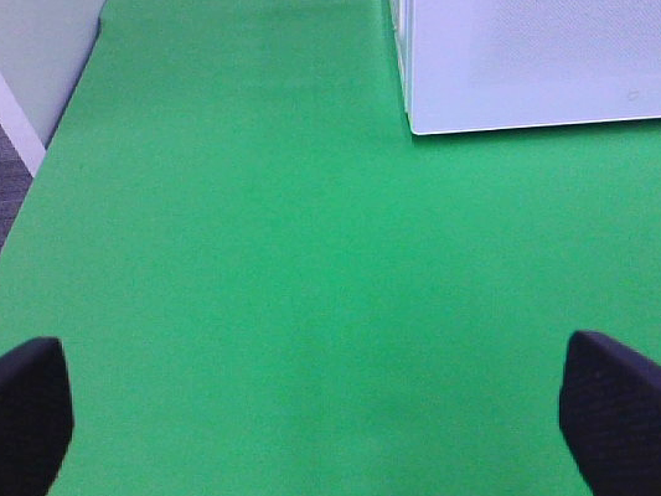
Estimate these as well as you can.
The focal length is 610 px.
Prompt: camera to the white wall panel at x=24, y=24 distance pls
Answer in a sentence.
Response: The camera sees the white wall panel at x=24, y=24 at a depth of 56.1 centimetres.

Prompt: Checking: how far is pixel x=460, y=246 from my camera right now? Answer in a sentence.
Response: In camera coordinates, pixel x=460, y=246 has a depth of 46.5 centimetres.

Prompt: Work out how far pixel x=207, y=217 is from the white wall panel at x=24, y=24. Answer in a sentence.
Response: The segment joining pixel x=207, y=217 and the white wall panel at x=24, y=24 has a length of 26.4 centimetres.

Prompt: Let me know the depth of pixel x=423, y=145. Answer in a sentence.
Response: The depth at pixel x=423, y=145 is 53.7 centimetres.

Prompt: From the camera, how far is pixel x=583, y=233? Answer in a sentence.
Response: Looking through the camera, pixel x=583, y=233 is about 46.2 centimetres away.

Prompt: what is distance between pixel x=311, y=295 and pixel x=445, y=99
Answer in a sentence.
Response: A string stretched from pixel x=311, y=295 to pixel x=445, y=99 would measure 19.7 centimetres.

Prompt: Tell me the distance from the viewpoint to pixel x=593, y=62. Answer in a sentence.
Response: Pixel x=593, y=62 lies at roughly 48.0 centimetres from the camera.

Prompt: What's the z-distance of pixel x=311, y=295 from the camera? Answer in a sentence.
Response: Along the camera's viewing axis, pixel x=311, y=295 is 44.8 centimetres out.

